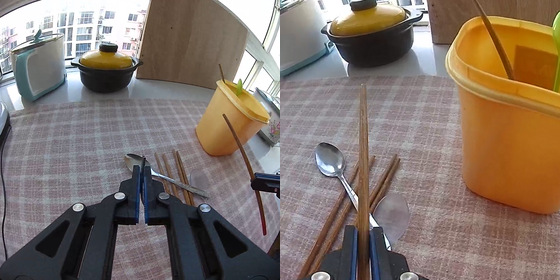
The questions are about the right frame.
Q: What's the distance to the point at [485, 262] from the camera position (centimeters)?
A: ~18.6 centimeters
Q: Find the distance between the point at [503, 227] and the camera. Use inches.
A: ~8.1 inches
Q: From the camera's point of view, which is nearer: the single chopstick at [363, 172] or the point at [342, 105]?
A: The single chopstick at [363, 172]
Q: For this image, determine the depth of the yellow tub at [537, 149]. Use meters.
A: ~0.144 meters
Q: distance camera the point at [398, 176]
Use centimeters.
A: ~25.4 centimeters
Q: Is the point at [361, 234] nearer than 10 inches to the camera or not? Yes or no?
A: Yes
